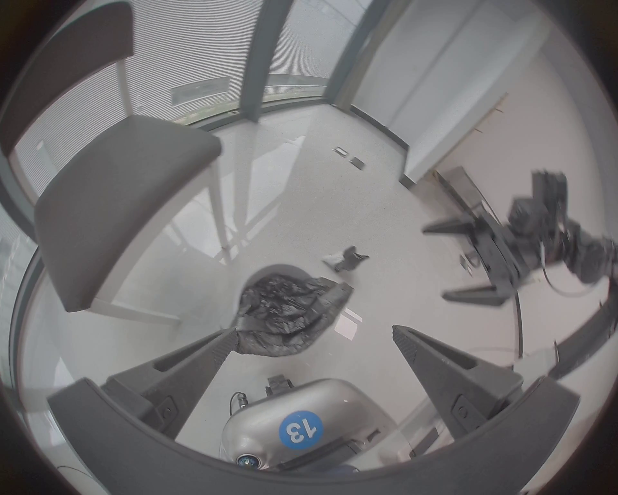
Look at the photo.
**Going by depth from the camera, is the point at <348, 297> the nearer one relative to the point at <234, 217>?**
yes

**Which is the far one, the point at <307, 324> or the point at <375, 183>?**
the point at <375, 183>

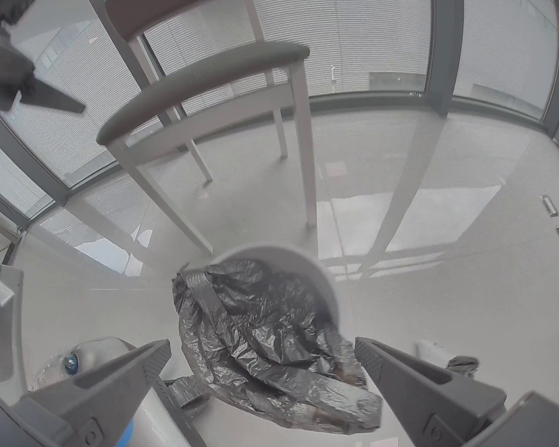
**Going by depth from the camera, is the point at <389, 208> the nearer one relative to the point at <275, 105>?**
no

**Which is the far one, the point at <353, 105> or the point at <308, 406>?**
the point at <353, 105>

